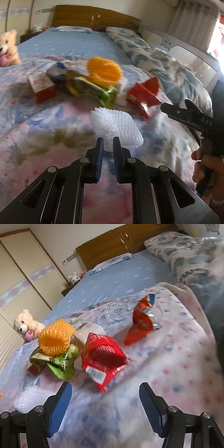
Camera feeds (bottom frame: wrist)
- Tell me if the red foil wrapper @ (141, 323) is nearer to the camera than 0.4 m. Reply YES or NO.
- YES
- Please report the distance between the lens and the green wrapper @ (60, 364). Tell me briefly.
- Roughly 0.221 m from the viewpoint.
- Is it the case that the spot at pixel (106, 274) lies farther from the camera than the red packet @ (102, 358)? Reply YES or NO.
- YES
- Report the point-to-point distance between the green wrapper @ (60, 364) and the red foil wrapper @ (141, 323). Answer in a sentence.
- That's roughly 0.162 m.
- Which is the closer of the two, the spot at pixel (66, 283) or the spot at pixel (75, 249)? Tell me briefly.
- Looks like the spot at pixel (75, 249).
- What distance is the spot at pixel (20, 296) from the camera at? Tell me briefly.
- 1.429 m.
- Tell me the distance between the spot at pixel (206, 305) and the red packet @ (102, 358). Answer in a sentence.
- The distance is about 0.233 m.
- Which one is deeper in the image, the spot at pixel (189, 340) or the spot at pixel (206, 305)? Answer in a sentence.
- The farther one is the spot at pixel (206, 305).
